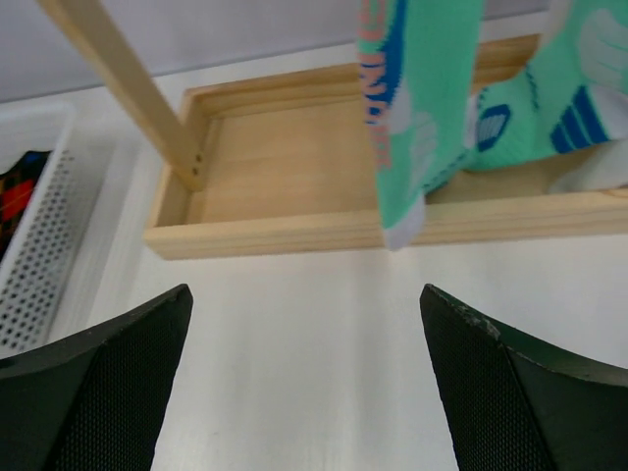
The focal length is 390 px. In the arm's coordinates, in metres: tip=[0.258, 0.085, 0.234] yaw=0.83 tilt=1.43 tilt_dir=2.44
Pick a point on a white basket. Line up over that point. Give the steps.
White basket: at (35, 265)
Where the gripper would land: (365, 393)
Gap right in the picture ≈ -0.343 m
Gap up in the picture ≈ 0.132 m
Picture right, in the arm's axes = (cos(yaw), sin(yaw)) = (cos(0.83), sin(0.83)) = (0.675, 0.738)
Picture up, in the arm's axes = (-sin(yaw), cos(yaw)) = (-0.738, 0.675)
Move = gap right · picture right + gap up · picture up = -0.343 · (0.675, 0.738) + 0.132 · (-0.738, 0.675) = (-0.329, -0.164) m
Target = tip + move = (0.258, 0.085) + (-0.329, -0.164) = (-0.071, -0.079) m
Distance to move = √((-0.329)² + (-0.164)²) = 0.368 m
Lined up before moving (within 0.02 m)? 0.368 ≥ 0.02, so no
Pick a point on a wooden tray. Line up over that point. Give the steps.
Wooden tray: at (269, 172)
Where the gripper would land: (365, 393)
Gap right in the picture ≈ -0.100 m
Gap up in the picture ≈ 0.262 m
Picture right, in the arm's axes = (cos(yaw), sin(yaw)) = (cos(0.83), sin(0.83)) = (0.675, 0.738)
Picture up, in the arm's axes = (-sin(yaw), cos(yaw)) = (-0.738, 0.675)
Move = gap right · picture right + gap up · picture up = -0.100 · (0.675, 0.738) + 0.262 · (-0.738, 0.675) = (-0.261, 0.103) m
Target = tip + move = (0.258, 0.085) + (-0.261, 0.103) = (-0.003, 0.188) m
Distance to move = √((-0.261)² + 0.103²) = 0.281 m
Lined up before moving (within 0.02 m)? 0.281 ≥ 0.02, so no
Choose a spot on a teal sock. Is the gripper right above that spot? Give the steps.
Teal sock: at (565, 103)
Where the gripper would land: (365, 393)
Gap right in the picture ≈ 0.182 m
Gap up in the picture ≈ 0.184 m
Picture right, in the arm's axes = (cos(yaw), sin(yaw)) = (cos(0.83), sin(0.83)) = (0.675, 0.738)
Picture up, in the arm's axes = (-sin(yaw), cos(yaw)) = (-0.738, 0.675)
Move = gap right · picture right + gap up · picture up = 0.182 · (0.675, 0.738) + 0.184 · (-0.738, 0.675) = (-0.013, 0.259) m
Target = tip + move = (0.258, 0.085) + (-0.013, 0.259) = (0.245, 0.344) m
Distance to move = √((-0.013)² + 0.259²) = 0.259 m
Lined up (within 0.02 m)? 0.259 ≥ 0.02, so no
